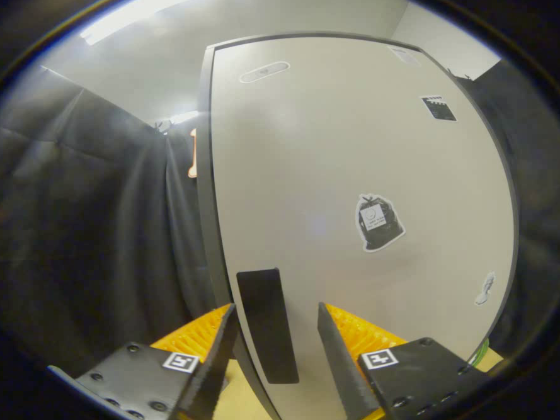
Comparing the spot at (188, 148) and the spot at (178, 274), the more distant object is the spot at (188, 148).
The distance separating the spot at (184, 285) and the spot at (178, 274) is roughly 64 millimeters.
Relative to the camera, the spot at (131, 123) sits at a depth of 693 millimeters.
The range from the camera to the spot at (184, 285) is 780 millimeters.
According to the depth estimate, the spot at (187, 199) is 868 millimeters from the camera.
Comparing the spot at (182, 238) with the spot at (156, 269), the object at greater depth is the spot at (182, 238).
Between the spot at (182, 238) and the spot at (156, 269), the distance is 202 millimeters.
